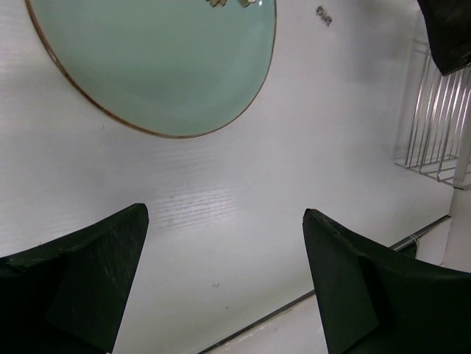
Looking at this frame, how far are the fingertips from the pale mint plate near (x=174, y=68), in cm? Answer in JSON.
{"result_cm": 15.4}
